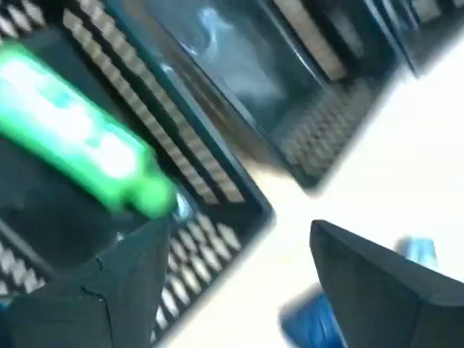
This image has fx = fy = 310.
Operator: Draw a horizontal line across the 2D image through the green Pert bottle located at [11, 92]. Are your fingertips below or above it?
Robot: Below
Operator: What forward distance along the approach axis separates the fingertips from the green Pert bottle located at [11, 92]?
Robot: 0.033 metres
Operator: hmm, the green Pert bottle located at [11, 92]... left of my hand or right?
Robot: Left
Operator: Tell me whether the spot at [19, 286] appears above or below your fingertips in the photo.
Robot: Below
